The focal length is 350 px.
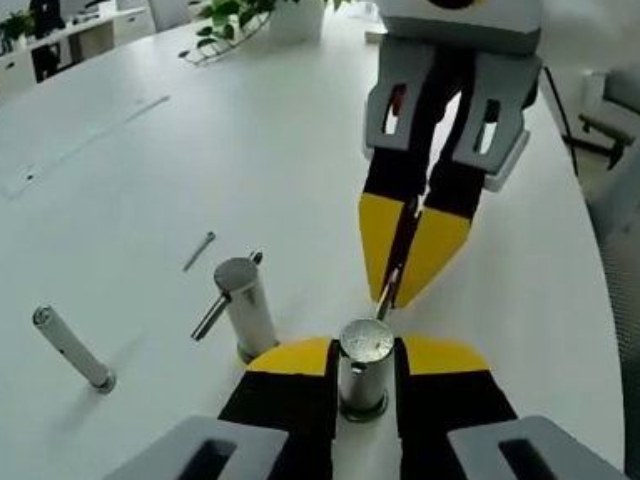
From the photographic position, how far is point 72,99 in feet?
1.731

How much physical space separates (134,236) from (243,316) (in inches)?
6.19

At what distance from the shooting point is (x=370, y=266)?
0.155 metres

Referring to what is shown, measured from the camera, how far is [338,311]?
0.210 meters

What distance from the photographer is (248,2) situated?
0.628 metres

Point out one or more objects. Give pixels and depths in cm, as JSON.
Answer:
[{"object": "held pin", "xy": [366, 365], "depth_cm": 11.9}]

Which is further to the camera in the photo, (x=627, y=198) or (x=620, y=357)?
(x=627, y=198)

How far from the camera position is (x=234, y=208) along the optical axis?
0.284m

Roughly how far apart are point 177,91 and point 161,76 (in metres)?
0.130

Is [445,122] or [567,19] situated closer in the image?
[567,19]

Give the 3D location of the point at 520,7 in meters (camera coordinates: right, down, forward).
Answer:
(0.077, -0.088, 0.099)

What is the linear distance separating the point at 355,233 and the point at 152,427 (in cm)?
18.9

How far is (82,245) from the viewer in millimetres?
249

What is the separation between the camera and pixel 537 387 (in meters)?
0.159

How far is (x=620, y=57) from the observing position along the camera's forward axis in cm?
16.2

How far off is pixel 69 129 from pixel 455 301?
0.548 m

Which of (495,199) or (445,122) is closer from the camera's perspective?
(495,199)

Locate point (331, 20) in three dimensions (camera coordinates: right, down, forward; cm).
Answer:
(2.4, -72.7, 102.2)
